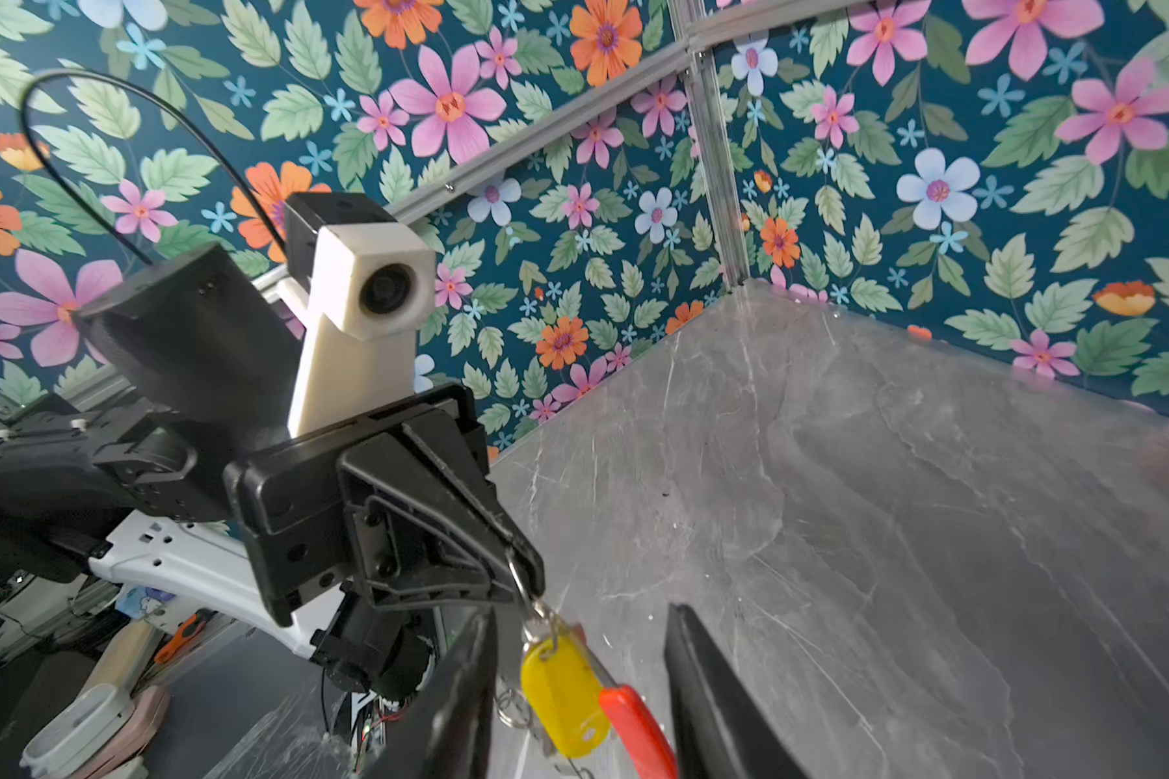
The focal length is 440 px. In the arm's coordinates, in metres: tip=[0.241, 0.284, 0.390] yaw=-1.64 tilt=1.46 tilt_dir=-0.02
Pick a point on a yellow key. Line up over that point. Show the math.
Yellow key: at (560, 681)
Spot straight below the gripper: (645, 727)
Offset right in the image ≈ -0.024 m
Offset up in the image ≈ 0.013 m
Image right, in the arm's axes = (cos(yaw), sin(yaw)) = (cos(-1.64), sin(-1.64)) = (-0.069, -0.998)
Image up, in the arm's axes = (-sin(yaw), cos(yaw)) = (0.998, -0.069)
Move = offset right * image right + offset up * image up = -0.024 * (-0.069, -0.998) + 0.013 * (0.998, -0.069) = (0.015, 0.023) m
New position = tip + move = (0.241, 0.284) + (0.015, 0.023) = (0.256, 0.307) m
Distance to move = sqrt(0.015^2 + 0.023^2) = 0.027 m
Already lined up (within 0.02 m)? 0.027 >= 0.02, so no
